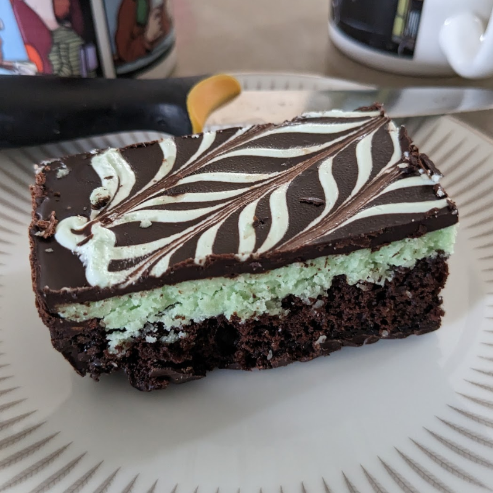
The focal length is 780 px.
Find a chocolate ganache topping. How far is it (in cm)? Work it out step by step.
Pixel: (233, 204)
Opposite edges: (32, 232), (436, 170)
Apparent span = √((436 - 32)² + (232 - 170)²) = 409 px
True span ≈ 8.6 cm
Distance from the camera = focal length · true span / apparent span = 780 · 8.6 / 409 = 16.4 cm
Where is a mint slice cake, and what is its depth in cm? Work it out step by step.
Pixel: (239, 248)
Opposite edges: (32, 276), (455, 217)
Apparent span = √((455 - 32)² + (276 - 217)²) = 427 px
True span ≈ 9.1 cm
Distance from the camera = focal length · true span / apparent span = 780 · 9.1 / 427 = 16.6 cm
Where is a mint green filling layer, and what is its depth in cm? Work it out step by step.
Pixel: (252, 291)
Opposite edges: (61, 315), (452, 244)
Apparent span = √((452 - 61)² + (315 - 244)²) = 397 px
True span ≈ 8.4 cm
Distance from the camera = focal length · true span / apparent span = 780 · 8.4 / 397 = 16.5 cm
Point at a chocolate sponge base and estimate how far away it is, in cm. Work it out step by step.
Pixel: (265, 333)
Opposite edges: (71, 363), (441, 302)
Apparent span = √((441 - 71)² + (363 - 302)²) = 375 px
True span ≈ 8.3 cm
Distance from the camera = focal length · true span / apparent span = 780 · 8.3 / 375 = 17.3 cm
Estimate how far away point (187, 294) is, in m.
0.160
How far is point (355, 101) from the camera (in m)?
0.225
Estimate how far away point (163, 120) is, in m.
0.214
